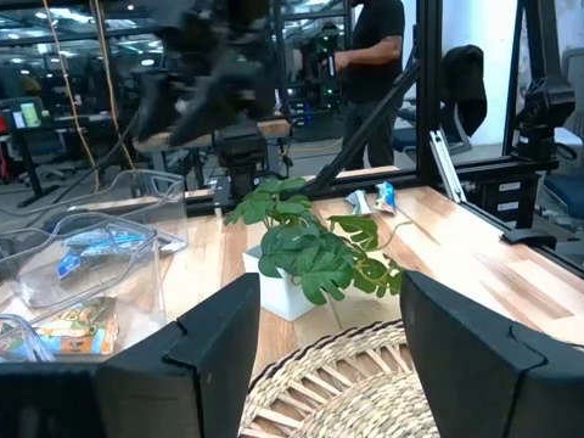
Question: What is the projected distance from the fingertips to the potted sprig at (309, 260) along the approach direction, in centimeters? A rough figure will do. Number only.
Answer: 20

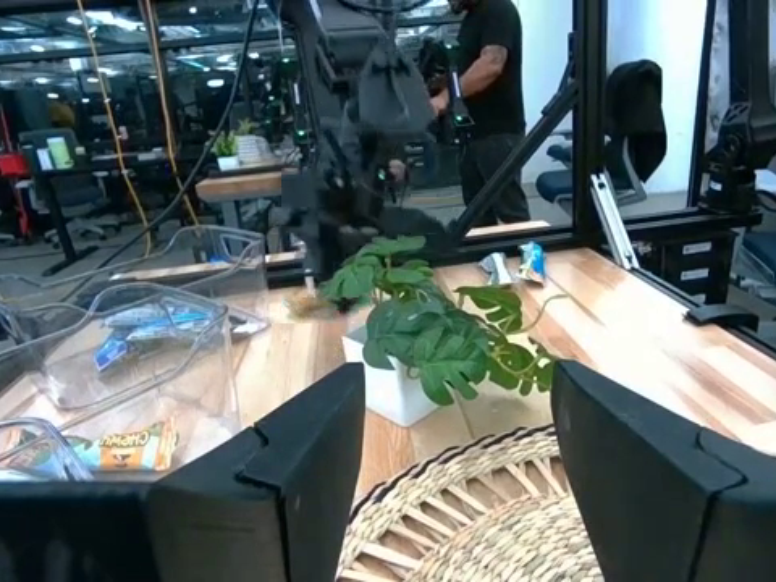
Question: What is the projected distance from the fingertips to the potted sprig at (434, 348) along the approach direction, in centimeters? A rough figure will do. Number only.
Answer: 20

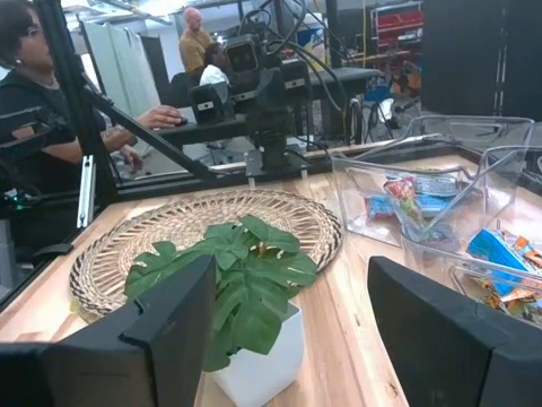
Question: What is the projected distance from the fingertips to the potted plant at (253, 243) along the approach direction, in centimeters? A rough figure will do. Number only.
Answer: 13

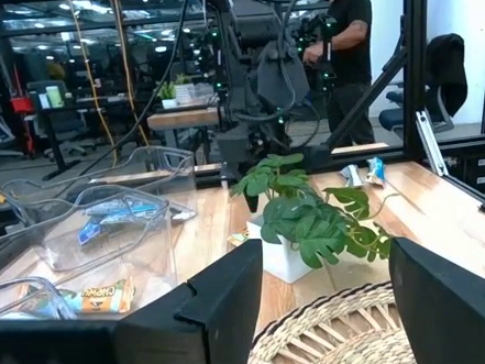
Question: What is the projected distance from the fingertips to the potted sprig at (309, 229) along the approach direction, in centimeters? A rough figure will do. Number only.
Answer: 21

